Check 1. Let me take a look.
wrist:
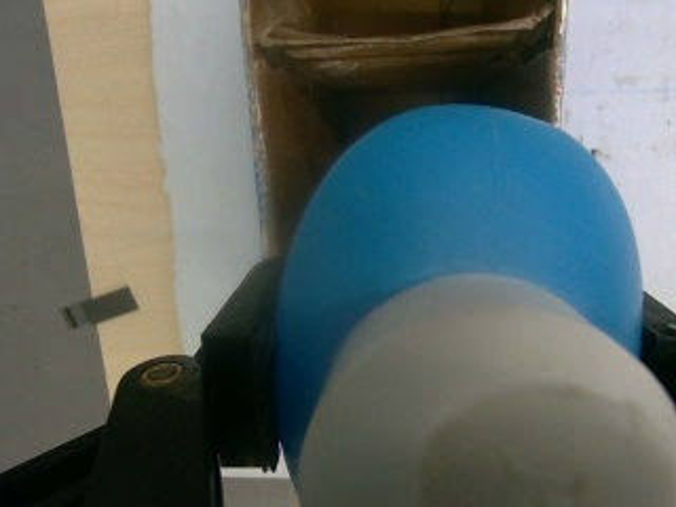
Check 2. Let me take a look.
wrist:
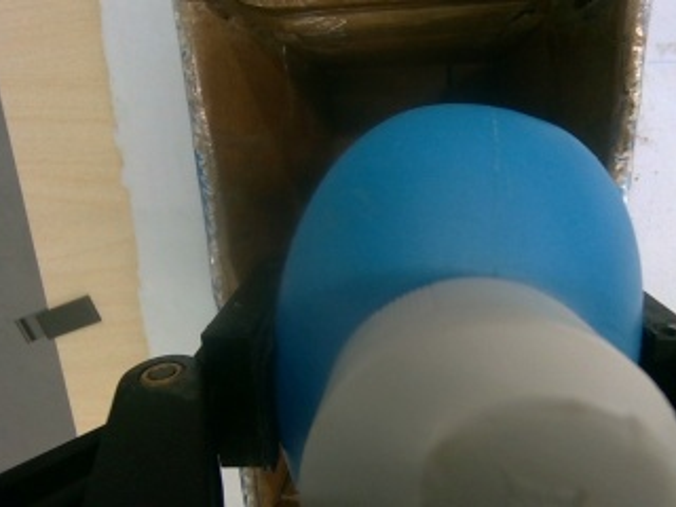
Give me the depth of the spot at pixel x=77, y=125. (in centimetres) 31.0
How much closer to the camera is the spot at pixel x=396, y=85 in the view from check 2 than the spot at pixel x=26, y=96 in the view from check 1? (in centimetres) 78.1
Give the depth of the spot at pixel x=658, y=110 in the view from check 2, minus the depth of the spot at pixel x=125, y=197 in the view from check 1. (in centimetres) -12.8
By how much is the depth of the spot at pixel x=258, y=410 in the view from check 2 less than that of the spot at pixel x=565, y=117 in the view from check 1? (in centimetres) 20.8
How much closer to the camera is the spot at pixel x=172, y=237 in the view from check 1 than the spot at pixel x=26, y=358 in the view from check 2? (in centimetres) 75.3
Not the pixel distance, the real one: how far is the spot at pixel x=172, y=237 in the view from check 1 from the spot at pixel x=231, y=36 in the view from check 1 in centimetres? 15.6
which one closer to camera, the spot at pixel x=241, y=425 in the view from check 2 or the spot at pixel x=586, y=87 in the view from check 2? spot at pixel x=241, y=425 in the view from check 2
